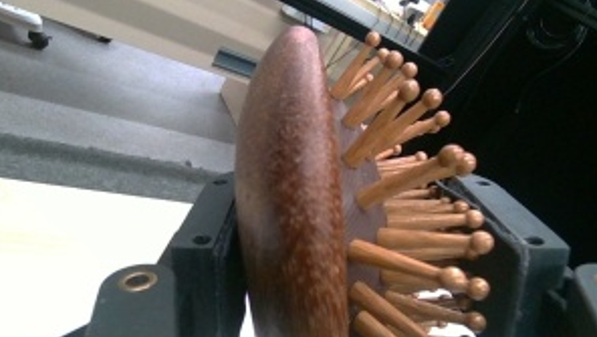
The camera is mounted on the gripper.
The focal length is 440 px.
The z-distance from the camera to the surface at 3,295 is 22.3 cm.
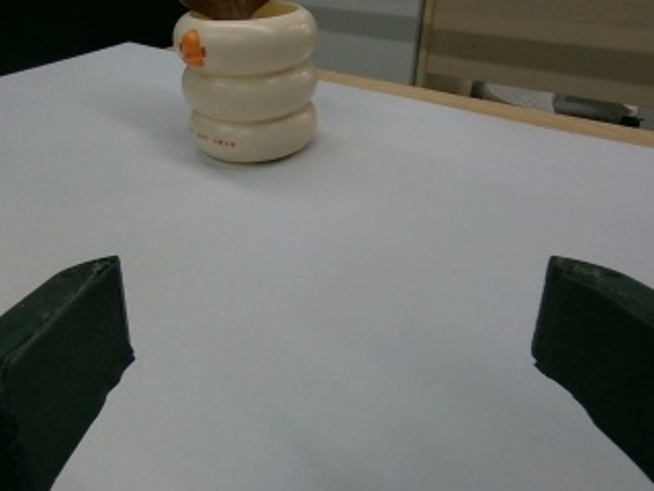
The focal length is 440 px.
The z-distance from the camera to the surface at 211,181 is 31.6 cm.
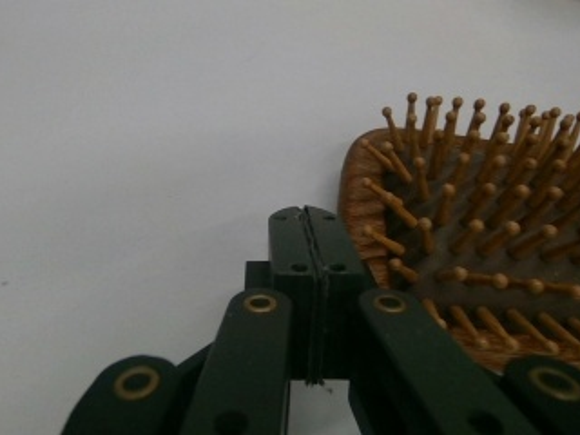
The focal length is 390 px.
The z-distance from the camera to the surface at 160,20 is 19.6 cm.
